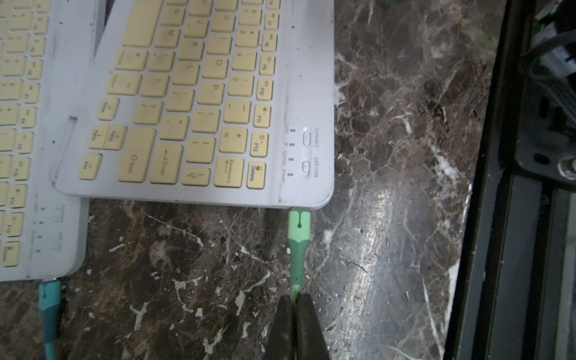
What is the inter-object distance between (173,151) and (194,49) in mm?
69

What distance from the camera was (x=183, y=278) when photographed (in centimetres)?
14.1

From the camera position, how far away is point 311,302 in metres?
0.09

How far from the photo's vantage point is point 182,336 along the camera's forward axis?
0.14m

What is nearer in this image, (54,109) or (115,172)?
(115,172)

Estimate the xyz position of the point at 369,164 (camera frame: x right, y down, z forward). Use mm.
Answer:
(57, -10, 152)

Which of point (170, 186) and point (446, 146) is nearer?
point (170, 186)

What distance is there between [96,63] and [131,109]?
0.149ft

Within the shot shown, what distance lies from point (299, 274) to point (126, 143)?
0.12 m

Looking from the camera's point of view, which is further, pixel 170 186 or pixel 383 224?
pixel 383 224

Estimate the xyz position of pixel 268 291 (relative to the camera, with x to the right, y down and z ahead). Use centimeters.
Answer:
(-1.2, 6.6, 13.9)

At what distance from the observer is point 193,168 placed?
126mm

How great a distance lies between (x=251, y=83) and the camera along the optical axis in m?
0.14

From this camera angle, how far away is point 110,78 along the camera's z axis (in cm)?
14.7

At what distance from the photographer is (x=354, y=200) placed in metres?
0.15

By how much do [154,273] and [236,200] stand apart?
0.249 feet

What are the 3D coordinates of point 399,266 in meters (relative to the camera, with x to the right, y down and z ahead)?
(0.073, 0.053, 0.141)

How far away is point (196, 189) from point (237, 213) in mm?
33

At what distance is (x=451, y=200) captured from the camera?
0.15m

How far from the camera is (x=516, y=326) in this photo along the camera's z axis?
0.435ft

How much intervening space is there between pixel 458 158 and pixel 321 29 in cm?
12.7
